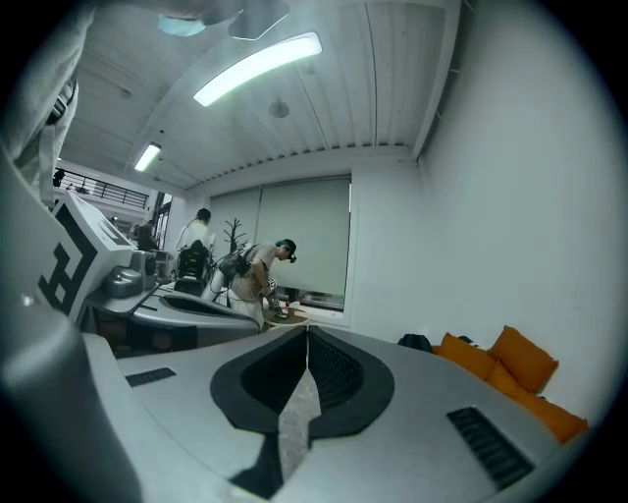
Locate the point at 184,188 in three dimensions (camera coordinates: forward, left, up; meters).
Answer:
(3.072, 3.506, 1.699)

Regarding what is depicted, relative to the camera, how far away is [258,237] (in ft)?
8.470

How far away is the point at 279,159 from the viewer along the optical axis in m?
2.323

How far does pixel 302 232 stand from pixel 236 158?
183.0cm

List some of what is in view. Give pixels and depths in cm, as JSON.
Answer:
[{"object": "backpack", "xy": [415, 342], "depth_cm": 90.9}]

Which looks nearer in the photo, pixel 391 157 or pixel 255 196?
pixel 391 157

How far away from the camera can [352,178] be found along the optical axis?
204.2cm

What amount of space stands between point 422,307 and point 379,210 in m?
1.407

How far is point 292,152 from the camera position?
2.153 meters

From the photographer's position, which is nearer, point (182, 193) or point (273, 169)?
point (273, 169)

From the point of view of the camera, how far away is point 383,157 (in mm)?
1855

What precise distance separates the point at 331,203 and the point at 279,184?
1.076 meters

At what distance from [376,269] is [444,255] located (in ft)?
2.712

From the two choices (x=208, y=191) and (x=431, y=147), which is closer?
(x=431, y=147)

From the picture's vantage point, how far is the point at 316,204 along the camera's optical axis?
7.542ft

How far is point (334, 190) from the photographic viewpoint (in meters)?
2.233

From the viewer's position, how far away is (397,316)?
1701 millimetres

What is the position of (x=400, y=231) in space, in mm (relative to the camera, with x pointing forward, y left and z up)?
(1792, -1140, 259)
